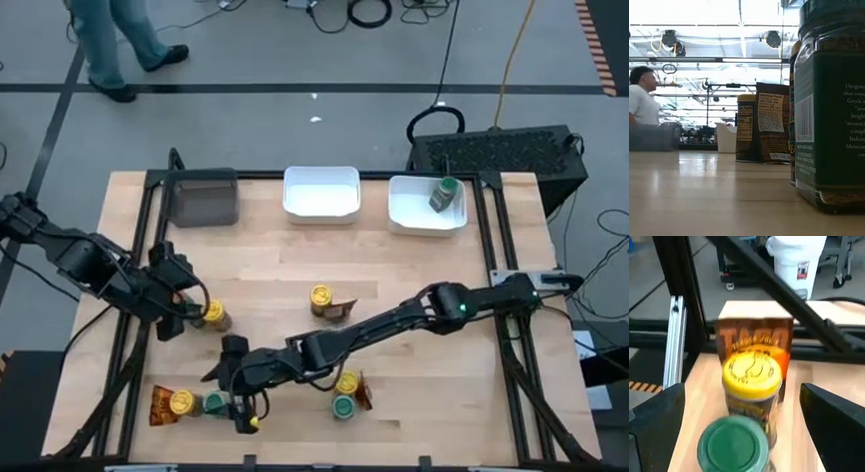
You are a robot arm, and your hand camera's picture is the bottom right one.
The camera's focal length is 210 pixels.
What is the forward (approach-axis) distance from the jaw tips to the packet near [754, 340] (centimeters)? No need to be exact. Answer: Around 11 cm to go.
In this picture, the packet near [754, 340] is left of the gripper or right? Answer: right
